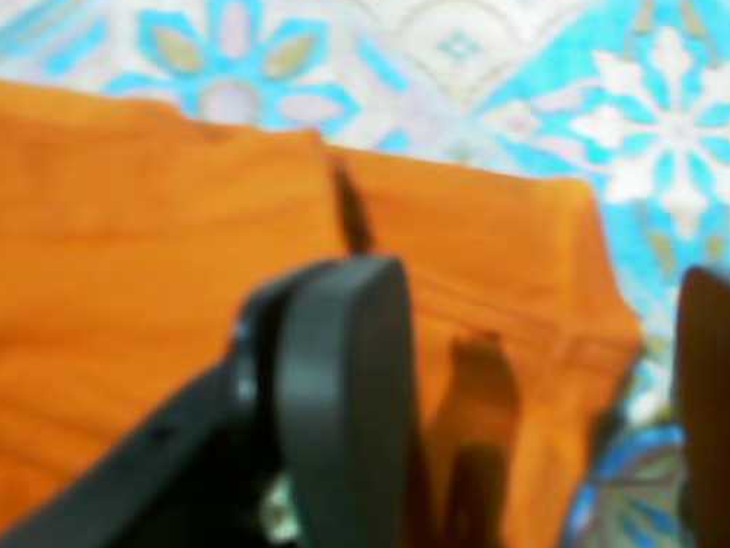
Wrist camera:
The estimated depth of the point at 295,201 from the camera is seven inches.
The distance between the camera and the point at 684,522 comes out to seven inches.
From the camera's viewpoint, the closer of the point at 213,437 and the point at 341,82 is the point at 213,437.
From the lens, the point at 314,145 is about eight inches away.
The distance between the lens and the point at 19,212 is seven inches.
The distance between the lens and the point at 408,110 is nine inches.
